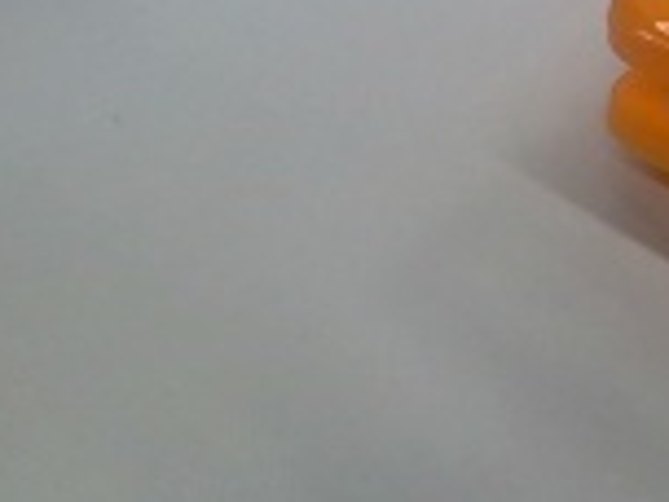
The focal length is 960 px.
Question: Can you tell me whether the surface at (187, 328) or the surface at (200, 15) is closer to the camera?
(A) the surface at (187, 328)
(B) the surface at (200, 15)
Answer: (A)

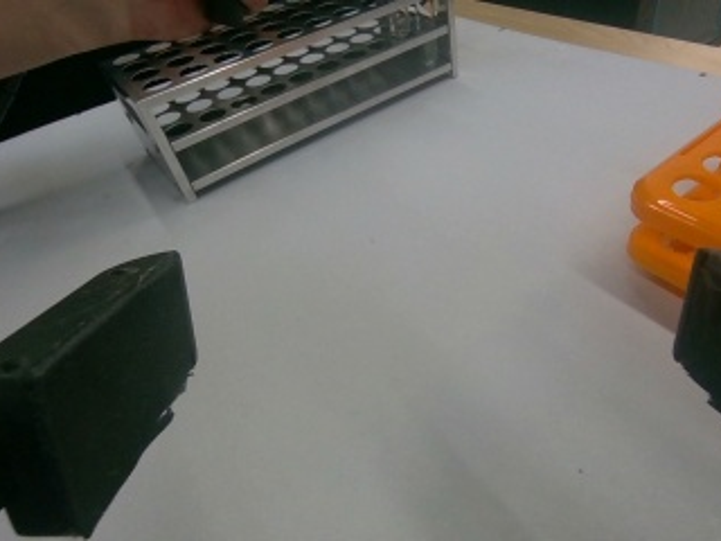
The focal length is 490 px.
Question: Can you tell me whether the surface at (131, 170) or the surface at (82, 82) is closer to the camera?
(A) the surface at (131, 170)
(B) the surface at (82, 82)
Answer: (A)

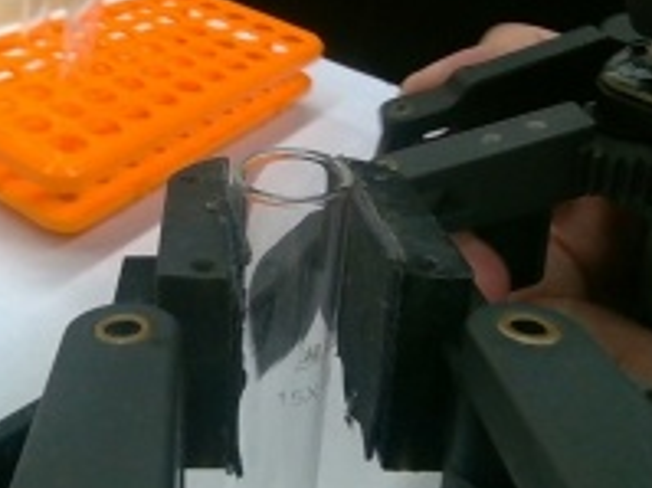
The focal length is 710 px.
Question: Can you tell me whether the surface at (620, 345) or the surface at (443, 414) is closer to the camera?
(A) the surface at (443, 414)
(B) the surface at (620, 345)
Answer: (A)

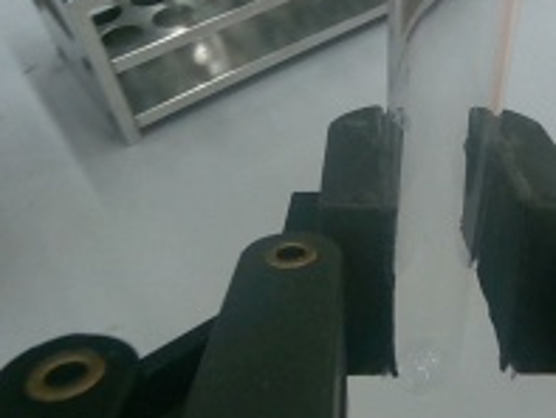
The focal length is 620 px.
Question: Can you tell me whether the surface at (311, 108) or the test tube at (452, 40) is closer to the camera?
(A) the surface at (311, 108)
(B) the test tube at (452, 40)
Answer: (B)

